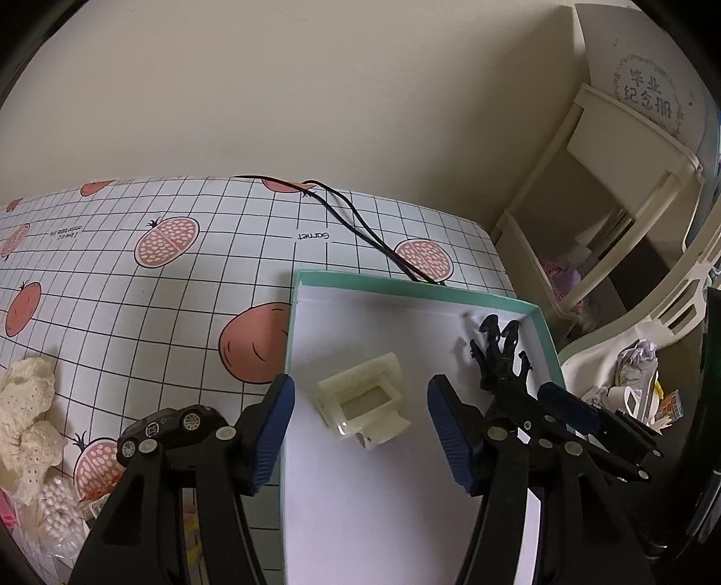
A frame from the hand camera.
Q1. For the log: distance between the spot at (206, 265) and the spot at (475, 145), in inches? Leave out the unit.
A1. 14.7

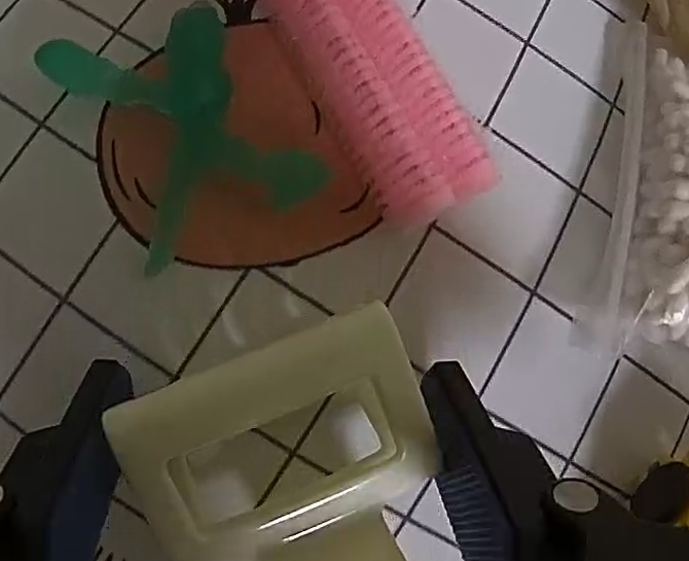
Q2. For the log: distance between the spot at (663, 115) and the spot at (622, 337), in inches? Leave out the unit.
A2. 2.2

